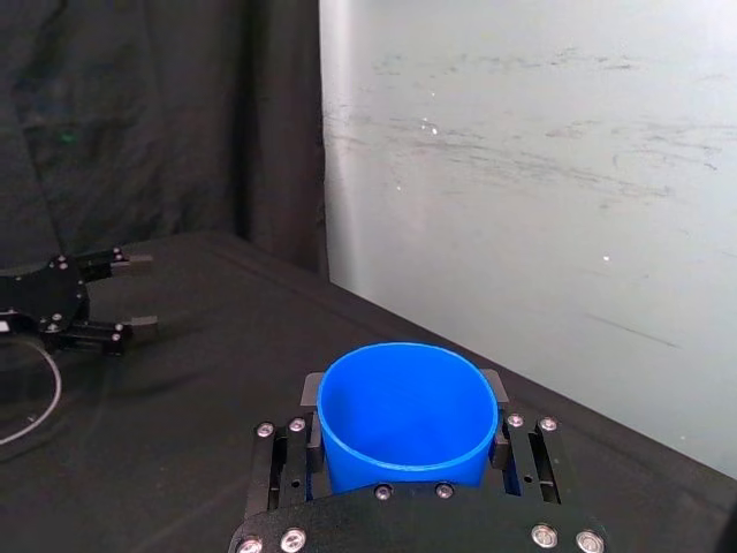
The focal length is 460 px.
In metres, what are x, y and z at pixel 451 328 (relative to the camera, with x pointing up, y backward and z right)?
(-0.085, -0.854, 0.148)

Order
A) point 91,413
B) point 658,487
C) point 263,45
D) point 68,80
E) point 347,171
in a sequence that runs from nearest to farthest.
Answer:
point 658,487 → point 91,413 → point 68,80 → point 263,45 → point 347,171

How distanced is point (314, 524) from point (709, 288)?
22.60 inches

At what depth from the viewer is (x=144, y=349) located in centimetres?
47.6

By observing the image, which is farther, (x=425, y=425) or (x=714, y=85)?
(x=714, y=85)

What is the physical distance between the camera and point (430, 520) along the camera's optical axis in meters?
0.114

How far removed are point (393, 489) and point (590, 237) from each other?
0.578 meters

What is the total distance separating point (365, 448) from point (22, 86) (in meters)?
0.727

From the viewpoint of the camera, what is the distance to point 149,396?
1.332ft

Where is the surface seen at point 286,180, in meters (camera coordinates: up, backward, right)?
(0.199, -0.875, -0.168)

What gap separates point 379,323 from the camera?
529 mm

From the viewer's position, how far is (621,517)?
0.960 ft

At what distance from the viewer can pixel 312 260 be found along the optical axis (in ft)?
2.977

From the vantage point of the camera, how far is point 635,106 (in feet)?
1.737

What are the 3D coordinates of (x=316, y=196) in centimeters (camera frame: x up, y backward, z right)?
(17.0, -88.3, -11.1)

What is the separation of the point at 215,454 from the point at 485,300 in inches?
21.33

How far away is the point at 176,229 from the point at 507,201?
1.900 feet

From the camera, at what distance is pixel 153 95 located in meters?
0.721

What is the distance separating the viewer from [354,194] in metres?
0.969

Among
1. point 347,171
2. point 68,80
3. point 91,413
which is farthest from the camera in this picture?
point 347,171

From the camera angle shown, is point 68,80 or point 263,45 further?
point 263,45

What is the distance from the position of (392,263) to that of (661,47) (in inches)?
22.14

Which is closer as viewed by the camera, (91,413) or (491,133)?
(91,413)
